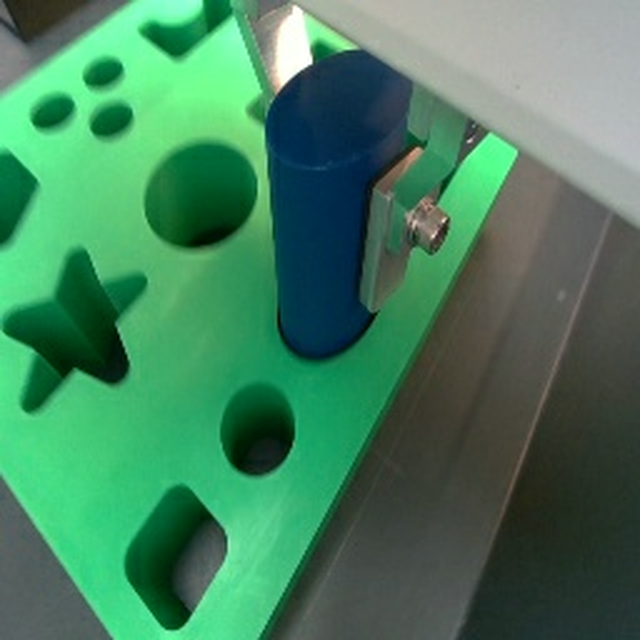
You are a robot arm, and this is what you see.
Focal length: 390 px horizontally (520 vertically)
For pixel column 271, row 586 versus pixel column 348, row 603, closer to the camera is pixel column 271, row 586.
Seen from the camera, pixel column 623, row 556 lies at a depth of 12.1cm.
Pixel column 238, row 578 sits 12.2cm from the camera.
